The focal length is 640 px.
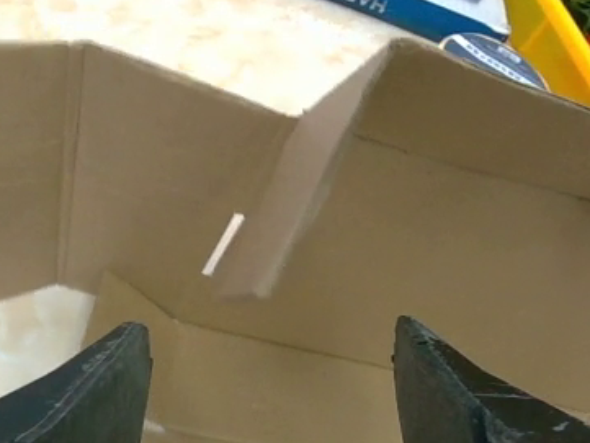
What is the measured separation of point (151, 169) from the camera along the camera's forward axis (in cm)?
23.3

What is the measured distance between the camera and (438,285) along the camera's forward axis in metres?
0.270

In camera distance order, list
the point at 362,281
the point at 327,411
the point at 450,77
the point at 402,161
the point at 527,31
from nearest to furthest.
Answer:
the point at 450,77, the point at 402,161, the point at 362,281, the point at 327,411, the point at 527,31

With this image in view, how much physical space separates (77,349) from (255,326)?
90 millimetres

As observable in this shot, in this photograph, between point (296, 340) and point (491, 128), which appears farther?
point (296, 340)

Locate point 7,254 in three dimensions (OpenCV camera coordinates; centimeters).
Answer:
(-12.5, 1.4, 27.0)

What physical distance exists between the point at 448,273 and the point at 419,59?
0.405 feet

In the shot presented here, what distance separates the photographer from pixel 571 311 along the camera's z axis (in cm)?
27.7

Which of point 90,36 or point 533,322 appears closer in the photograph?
point 533,322

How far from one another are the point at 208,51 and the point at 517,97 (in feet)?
1.082

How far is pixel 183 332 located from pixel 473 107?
0.683 feet

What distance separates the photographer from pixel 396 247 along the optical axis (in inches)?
9.84

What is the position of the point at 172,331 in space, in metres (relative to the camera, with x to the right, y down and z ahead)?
(-0.064, 0.057, 0.327)

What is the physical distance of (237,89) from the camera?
449 mm

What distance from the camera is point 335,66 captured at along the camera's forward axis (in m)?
0.502

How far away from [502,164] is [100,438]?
0.477 feet

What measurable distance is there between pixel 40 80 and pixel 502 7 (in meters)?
0.482

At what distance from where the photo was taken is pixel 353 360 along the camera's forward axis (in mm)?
354

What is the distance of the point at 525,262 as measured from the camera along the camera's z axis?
24.7 centimetres

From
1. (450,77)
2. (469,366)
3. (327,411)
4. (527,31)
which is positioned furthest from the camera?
(527,31)

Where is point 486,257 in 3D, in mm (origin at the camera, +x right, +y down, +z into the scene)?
(73, 14, 247)

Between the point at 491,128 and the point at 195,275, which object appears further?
the point at 195,275

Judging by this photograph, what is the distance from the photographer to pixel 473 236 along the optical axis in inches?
9.31
